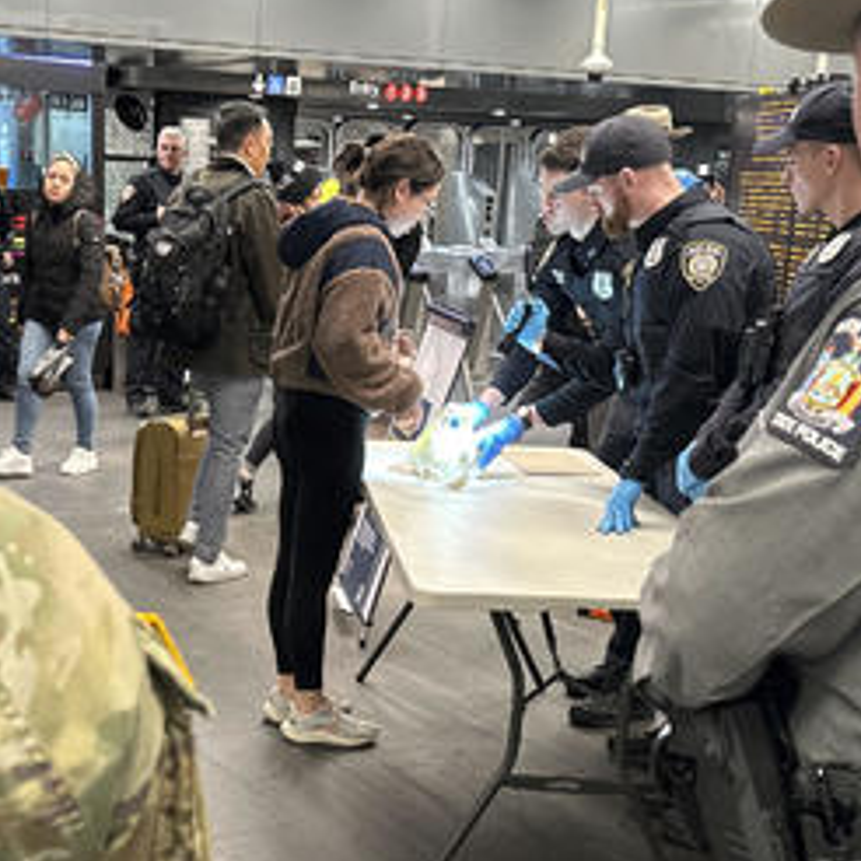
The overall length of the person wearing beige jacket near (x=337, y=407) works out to 142 cm.
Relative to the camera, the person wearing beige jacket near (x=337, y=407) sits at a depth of 405 cm.
